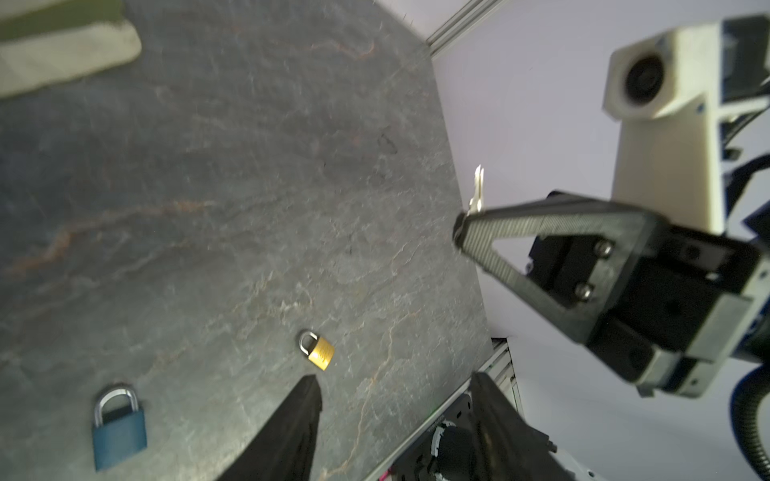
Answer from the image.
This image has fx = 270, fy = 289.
(1) Side offset from my fingertips to the small brass padlock at [322, 353]?
Solution: 7.1 centimetres to the left.
(2) Along the approach axis only, how far from the fingertips to the small brass padlock at [322, 353]?
Solution: About 14.8 centimetres.
